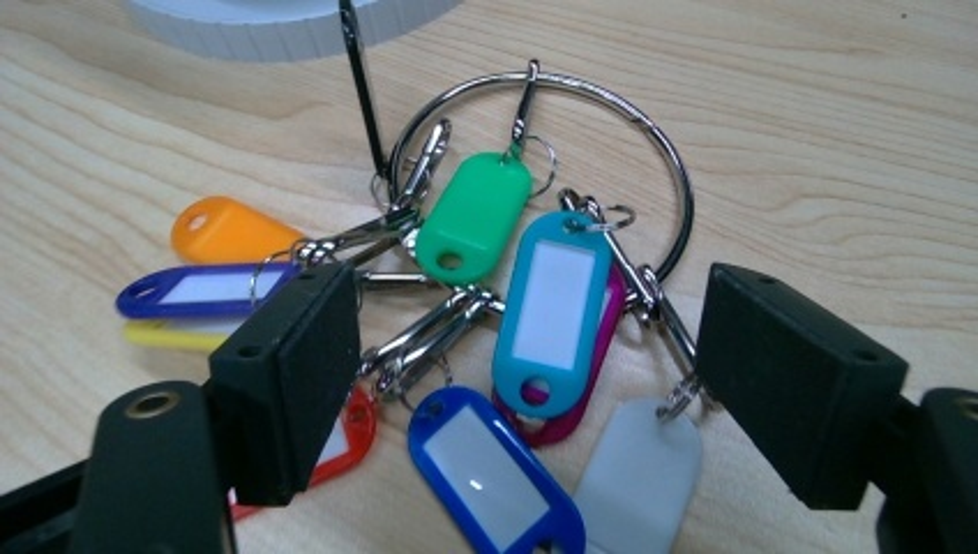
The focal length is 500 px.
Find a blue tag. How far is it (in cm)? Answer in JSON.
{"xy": [515, 513], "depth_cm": 10.5}
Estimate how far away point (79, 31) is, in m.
0.187
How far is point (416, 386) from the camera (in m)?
0.123
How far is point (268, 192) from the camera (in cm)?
15.1
